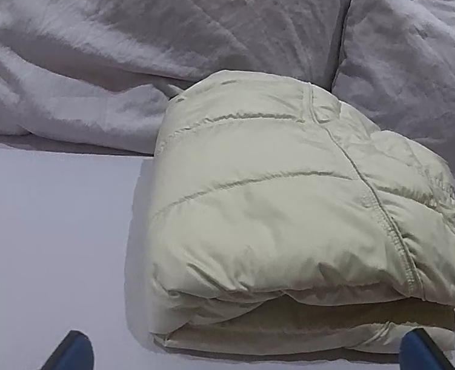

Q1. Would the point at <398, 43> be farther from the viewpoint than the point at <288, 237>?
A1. yes

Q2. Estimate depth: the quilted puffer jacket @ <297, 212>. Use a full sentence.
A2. From the viewpoint of this photo, the quilted puffer jacket @ <297, 212> is 9.1 in away.

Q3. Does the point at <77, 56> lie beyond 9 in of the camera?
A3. yes

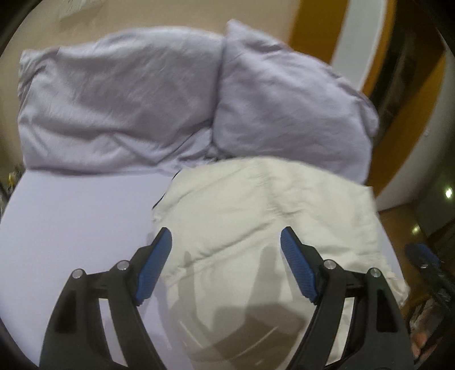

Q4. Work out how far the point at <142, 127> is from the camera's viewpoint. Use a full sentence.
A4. Seen from the camera, the point at <142, 127> lies at a depth of 12.5 in.

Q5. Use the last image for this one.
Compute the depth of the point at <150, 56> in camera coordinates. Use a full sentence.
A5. The picture puts the point at <150, 56> at a depth of 9.1 in.

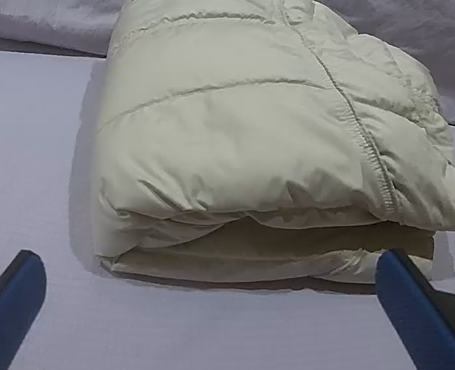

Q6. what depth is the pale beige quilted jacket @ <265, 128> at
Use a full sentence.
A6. The camera's distance to the pale beige quilted jacket @ <265, 128> comes out to 8.8 in.

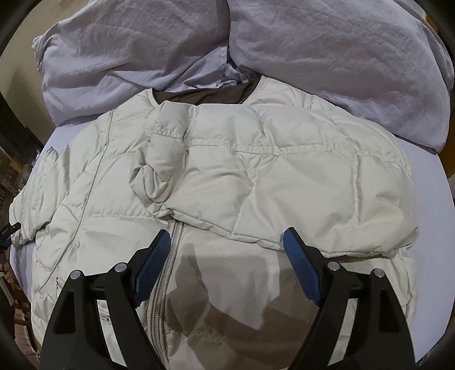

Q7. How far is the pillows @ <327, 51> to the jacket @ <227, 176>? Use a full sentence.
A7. The vector from the pillows @ <327, 51> to the jacket @ <227, 176> has a length of 8.8 in.

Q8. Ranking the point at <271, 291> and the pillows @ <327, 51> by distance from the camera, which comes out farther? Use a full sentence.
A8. Between the point at <271, 291> and the pillows @ <327, 51>, the greater distance from the camera belongs to the pillows @ <327, 51>.

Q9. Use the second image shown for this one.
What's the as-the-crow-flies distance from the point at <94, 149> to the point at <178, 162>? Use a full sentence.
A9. The point at <178, 162> lies at a distance from the point at <94, 149> of about 8.1 in.

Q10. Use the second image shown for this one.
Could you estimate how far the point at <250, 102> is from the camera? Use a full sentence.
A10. Relative to the camera, the point at <250, 102> sits at a depth of 12.8 in.

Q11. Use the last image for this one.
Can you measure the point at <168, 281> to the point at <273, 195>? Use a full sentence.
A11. The 3D distance between the point at <168, 281> and the point at <273, 195> comes to 4.1 in.

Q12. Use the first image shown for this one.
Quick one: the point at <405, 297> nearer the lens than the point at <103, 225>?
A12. yes

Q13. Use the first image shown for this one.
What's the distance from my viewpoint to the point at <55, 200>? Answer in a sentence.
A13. The camera's distance to the point at <55, 200> comes out to 14.5 in.

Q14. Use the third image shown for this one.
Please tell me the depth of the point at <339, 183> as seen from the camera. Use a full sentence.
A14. Along the camera's viewing axis, the point at <339, 183> is 8.6 in out.

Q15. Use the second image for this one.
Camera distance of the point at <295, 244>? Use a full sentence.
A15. Looking through the camera, the point at <295, 244> is about 3.5 in away.

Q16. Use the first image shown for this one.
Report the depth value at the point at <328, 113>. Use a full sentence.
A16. The camera sees the point at <328, 113> at a depth of 13.6 in.

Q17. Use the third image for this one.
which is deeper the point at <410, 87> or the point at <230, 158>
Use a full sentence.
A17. Depth comparison of the point at <410, 87> and the point at <230, 158>: the farther is the point at <410, 87>.

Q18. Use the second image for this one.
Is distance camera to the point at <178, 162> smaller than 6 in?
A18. no

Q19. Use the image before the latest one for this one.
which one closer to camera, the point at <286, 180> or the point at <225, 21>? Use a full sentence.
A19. Between the point at <225, 21> and the point at <286, 180>, the nearer to the camera turns out to be the point at <286, 180>.

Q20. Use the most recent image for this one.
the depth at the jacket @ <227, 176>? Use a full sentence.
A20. The range from the camera to the jacket @ <227, 176> is 6.0 in.

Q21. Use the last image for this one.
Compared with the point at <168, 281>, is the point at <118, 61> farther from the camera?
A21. yes

